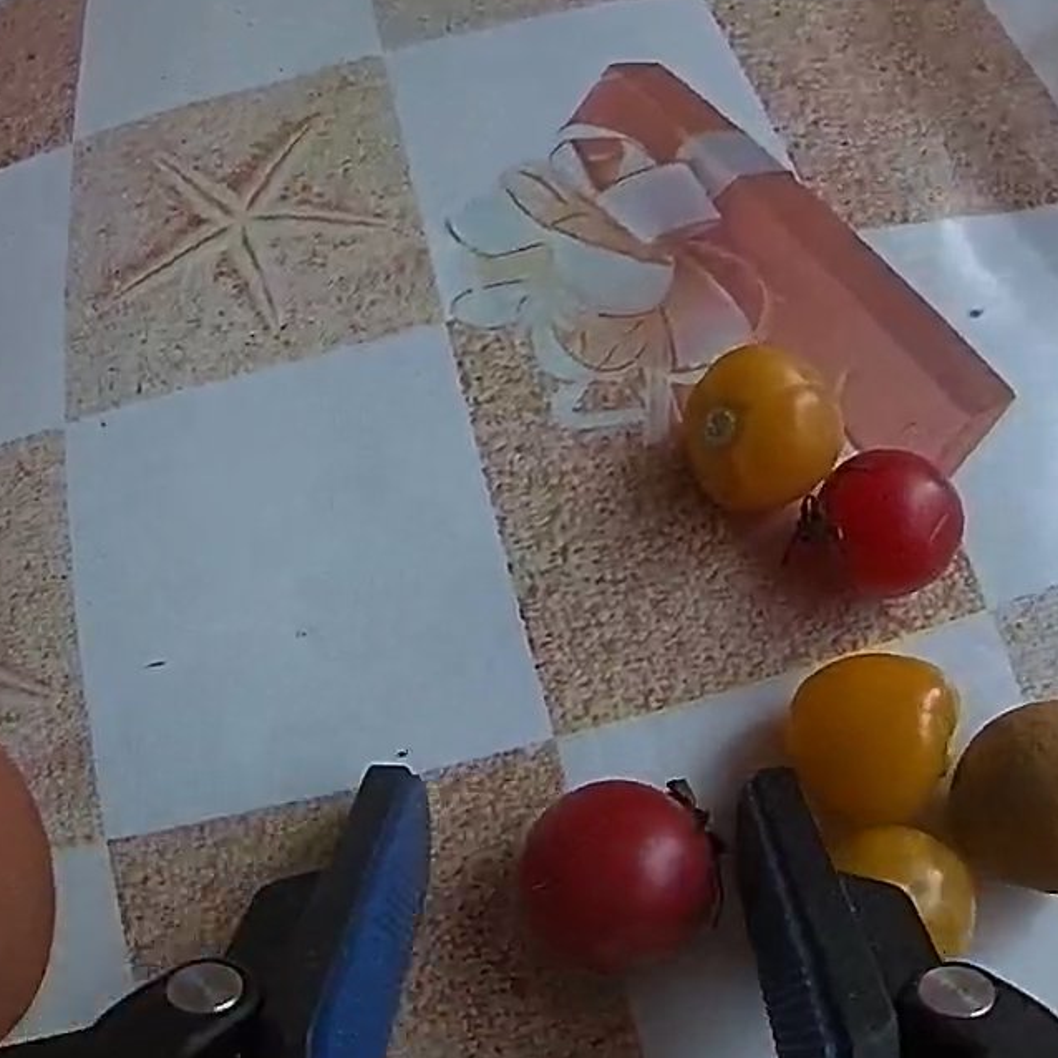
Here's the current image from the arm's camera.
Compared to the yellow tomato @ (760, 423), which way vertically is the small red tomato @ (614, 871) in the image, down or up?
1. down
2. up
1. down
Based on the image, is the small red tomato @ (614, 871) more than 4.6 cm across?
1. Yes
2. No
2. No
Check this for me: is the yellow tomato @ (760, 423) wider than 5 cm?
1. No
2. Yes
1. No
